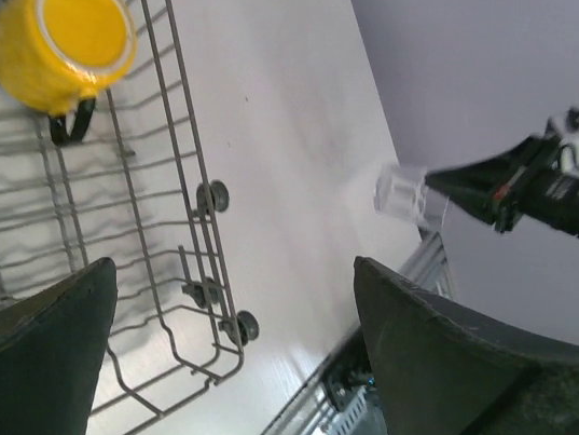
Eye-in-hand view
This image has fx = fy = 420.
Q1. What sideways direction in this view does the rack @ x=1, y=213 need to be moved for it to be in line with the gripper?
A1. right

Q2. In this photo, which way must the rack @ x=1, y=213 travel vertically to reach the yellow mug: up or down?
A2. up

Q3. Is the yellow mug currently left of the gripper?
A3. yes

